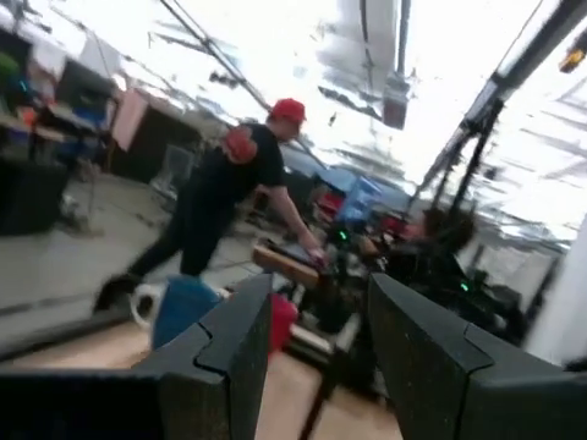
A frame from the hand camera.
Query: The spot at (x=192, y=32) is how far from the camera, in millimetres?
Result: Measured from the camera, the spot at (x=192, y=32) is 4710mm away.
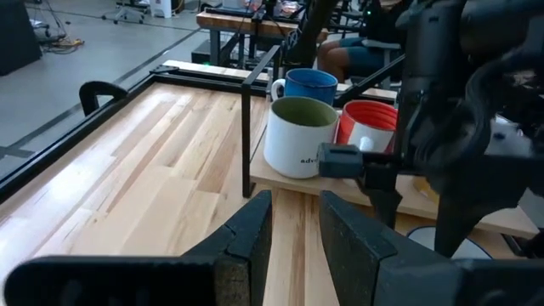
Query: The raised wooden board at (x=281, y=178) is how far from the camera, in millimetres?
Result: Measured from the camera, the raised wooden board at (x=281, y=178) is 400mm away.
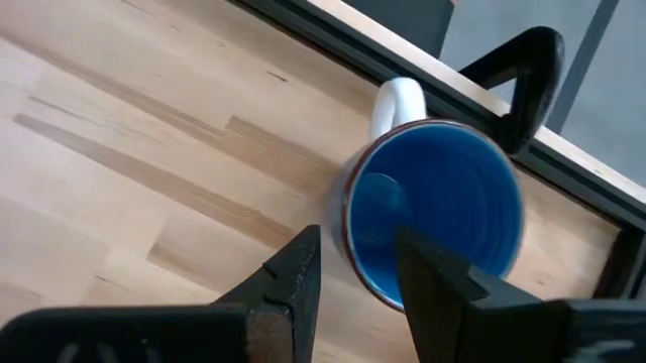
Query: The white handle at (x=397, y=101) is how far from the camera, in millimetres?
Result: Measured from the camera, the white handle at (x=397, y=101) is 166mm away.
